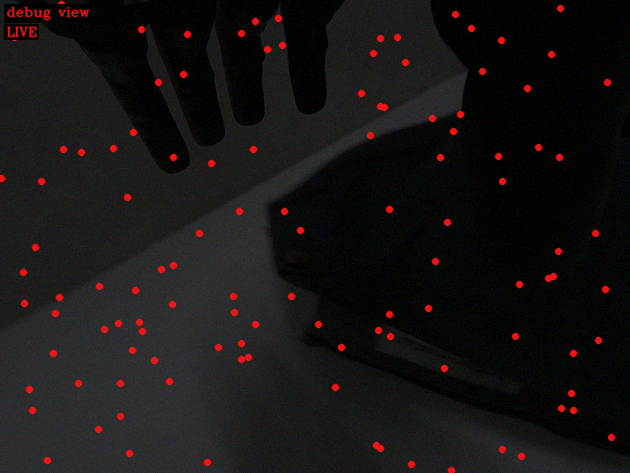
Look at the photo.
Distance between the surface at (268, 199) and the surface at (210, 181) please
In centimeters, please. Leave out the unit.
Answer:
13.6
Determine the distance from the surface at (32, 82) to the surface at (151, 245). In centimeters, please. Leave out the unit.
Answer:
27.6
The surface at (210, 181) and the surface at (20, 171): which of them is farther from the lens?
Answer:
surface at (210, 181)
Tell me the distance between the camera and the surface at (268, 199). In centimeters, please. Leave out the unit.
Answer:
59.9
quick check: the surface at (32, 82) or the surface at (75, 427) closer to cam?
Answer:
surface at (75, 427)
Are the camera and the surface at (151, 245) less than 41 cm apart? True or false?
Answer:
false
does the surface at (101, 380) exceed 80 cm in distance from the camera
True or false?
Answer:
false
